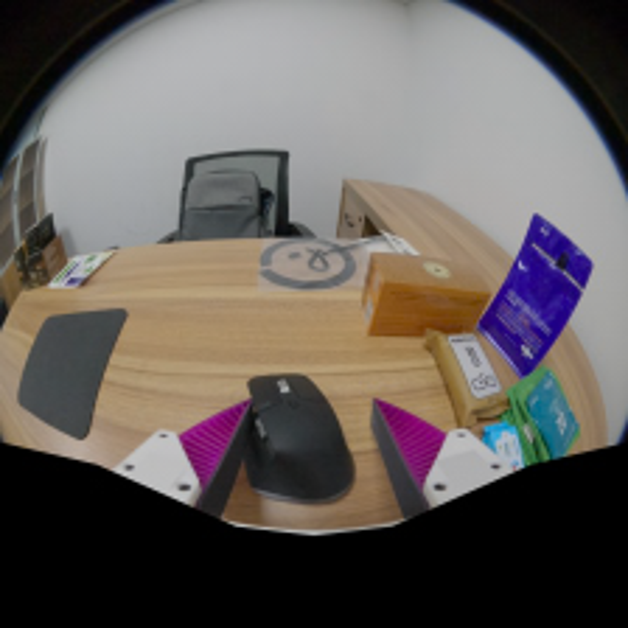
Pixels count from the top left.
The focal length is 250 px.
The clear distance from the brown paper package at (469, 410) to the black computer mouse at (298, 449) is 0.110 m.
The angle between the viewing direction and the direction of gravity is 48°.
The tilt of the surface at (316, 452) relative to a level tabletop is 38°.
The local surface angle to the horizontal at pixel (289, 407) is 10°.
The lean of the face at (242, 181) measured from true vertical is 17°.
